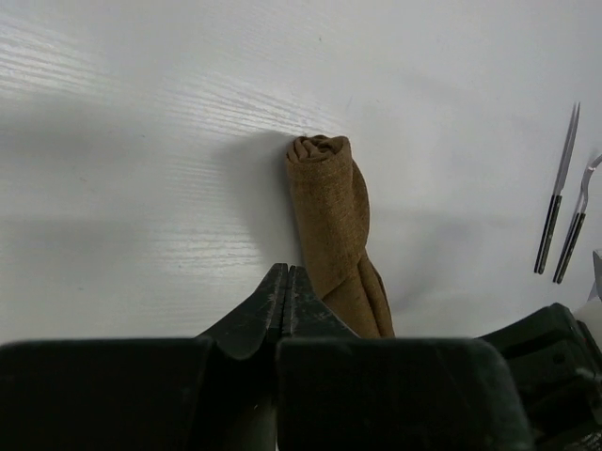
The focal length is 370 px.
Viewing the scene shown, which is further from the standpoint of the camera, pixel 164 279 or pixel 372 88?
pixel 372 88

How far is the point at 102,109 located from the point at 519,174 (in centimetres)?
43.5

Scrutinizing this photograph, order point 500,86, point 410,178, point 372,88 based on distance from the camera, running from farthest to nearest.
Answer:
point 500,86 > point 410,178 > point 372,88

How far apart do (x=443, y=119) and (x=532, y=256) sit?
0.30 meters

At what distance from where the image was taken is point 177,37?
0.20 meters

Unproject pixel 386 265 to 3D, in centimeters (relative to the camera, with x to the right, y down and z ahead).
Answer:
(7.6, 3.2, 34.1)

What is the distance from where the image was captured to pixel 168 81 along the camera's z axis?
0.654ft

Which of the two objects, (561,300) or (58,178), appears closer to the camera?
(58,178)

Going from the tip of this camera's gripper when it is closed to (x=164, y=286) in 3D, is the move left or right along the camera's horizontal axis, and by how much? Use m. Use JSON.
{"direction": "left", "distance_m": 0.081}

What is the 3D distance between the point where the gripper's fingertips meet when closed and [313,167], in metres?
0.10

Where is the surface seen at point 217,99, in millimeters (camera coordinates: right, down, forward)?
(-51, -78, 217)

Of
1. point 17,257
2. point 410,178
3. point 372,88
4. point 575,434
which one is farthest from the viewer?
point 410,178

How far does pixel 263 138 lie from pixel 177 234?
0.08m

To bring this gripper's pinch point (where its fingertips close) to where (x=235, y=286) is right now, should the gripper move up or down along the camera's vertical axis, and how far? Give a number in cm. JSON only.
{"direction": "down", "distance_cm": 2.2}

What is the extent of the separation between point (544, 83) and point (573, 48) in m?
0.06

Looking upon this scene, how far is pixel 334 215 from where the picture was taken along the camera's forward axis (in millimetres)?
244

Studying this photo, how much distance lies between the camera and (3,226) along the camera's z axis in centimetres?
17.6

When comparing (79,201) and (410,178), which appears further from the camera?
(410,178)

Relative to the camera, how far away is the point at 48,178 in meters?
0.18

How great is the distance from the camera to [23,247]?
0.18 m

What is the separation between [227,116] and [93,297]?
5.14 inches

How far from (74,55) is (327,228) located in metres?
0.17

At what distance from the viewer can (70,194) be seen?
7.39 inches

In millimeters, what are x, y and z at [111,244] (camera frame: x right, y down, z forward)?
(-108, 8, 205)

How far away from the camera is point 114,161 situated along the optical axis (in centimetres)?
19.5

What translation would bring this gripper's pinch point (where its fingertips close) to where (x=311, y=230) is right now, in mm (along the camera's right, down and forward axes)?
(11, -16, 100)

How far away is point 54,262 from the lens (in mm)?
191
